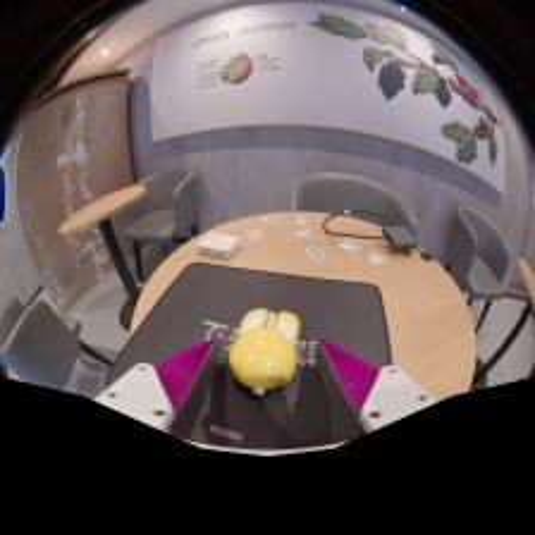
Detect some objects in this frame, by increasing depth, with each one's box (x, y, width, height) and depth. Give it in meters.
white card box: [96, 363, 78, 69]; 0.068 m
white card box: [361, 365, 76, 67]; 0.069 m
yellow round toy: [229, 308, 72, 86]; 0.159 m
black mat: [105, 263, 287, 124]; 0.262 m
black power adapter: [382, 227, 36, 26]; 0.345 m
white sticker: [370, 253, 17, 12]; 0.346 m
white card box: [198, 232, 43, 26]; 0.352 m
white sticker: [306, 248, 21, 12]; 0.357 m
white sticker: [339, 239, 22, 14]; 0.378 m
gray chair: [291, 172, 127, 64]; 1.023 m
gray chair: [119, 167, 79, 115]; 1.489 m

